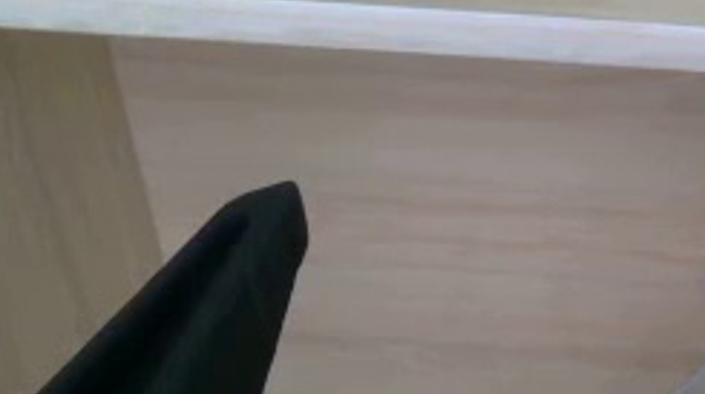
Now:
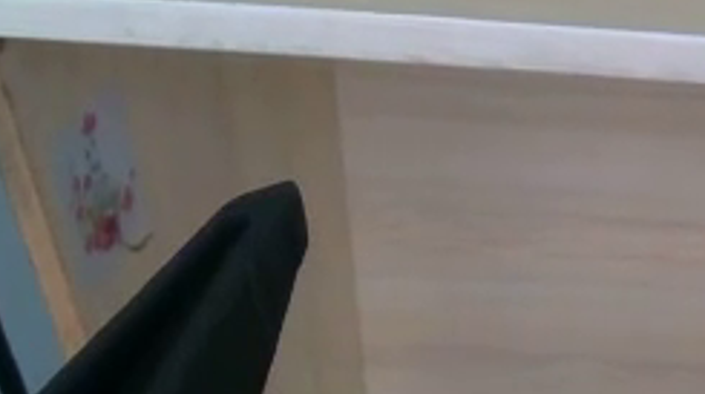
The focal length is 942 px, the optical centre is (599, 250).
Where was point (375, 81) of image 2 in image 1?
[148, 59]
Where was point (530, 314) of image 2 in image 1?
[340, 293]
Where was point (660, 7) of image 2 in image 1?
out of view
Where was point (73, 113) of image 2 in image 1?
out of view
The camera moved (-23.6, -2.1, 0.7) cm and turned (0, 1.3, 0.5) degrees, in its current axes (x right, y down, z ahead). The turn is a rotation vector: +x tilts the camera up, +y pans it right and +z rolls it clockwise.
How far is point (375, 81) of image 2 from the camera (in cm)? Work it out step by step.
Match in image 1: (148, 59)
Lens distortion: small
Corrected for the turn = (148, 59) rotated by (0, -1.3, -0.5) degrees = (120, 61)
Shift in x = 120 - 375 = -255 px
Pixels from centre = 120 - 599 = -479 px
Depth = (focal length * move right - pixels from centre * move ahead) / shift = (942 * (-23.6) - (-479) * 0.7) / (-255) = (-22231.2 - (-335.3)) / (-255) = -21895.9 / (-255) = 85.9 cm
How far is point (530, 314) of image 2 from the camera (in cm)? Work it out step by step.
Match in image 1: (340, 293)
Lens distortion: small
Corrected for the turn = (340, 293) rotated by (0, -1.3, -0.5) degrees = (317, 296)
Shift in x = 317 - 530 = -213 px
Pixels from centre = 317 - 599 = -282 px
Depth = (focal length * move right - pixels from centre * move ahead) / shift = (942 * (-23.6) - (-282) * 0.7) / (-213) = (-22231.2 - (-197.4)) / (-213) = -22033.8 / (-213) = 103.4 cm
